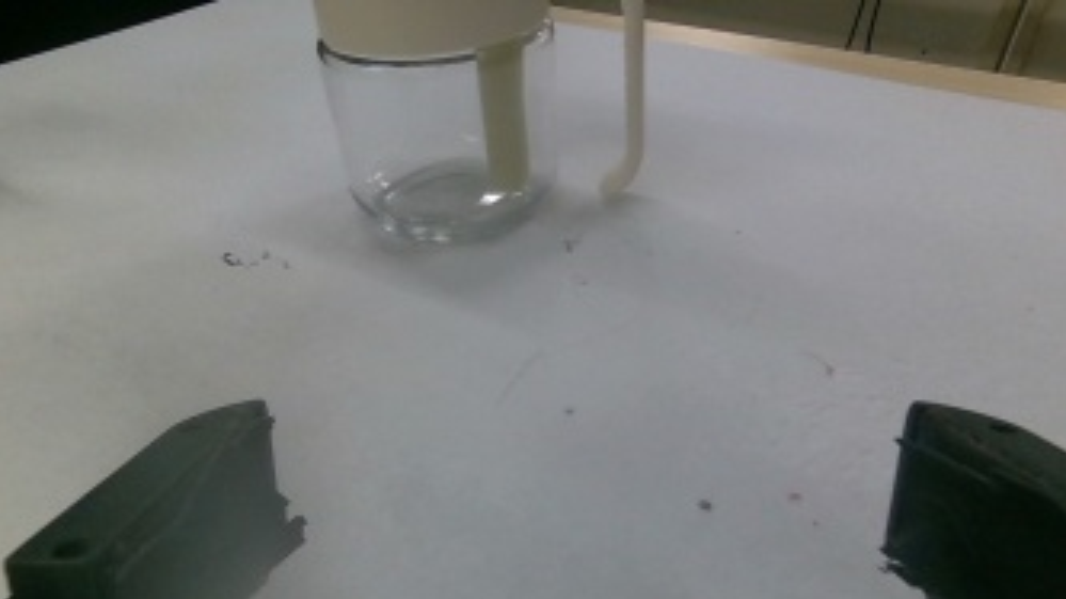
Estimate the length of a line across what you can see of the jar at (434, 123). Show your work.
Actual span ≈ 7.9 cm
Edge pixels: (334, 123), (552, 123)
Apparent span = 552 - 334 = 218 px
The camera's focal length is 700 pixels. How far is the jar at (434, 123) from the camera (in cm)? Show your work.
Depth = focal length * actual span / apparent span = 700 * 7.9 / 218 = 25.4 cm
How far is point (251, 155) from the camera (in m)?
0.335
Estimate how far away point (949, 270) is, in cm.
23.0
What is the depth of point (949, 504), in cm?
8.0
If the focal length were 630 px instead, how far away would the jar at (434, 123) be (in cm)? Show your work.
Depth = focal length * actual span / apparent span = 630 * 7.9 / 218 = 22.8 cm
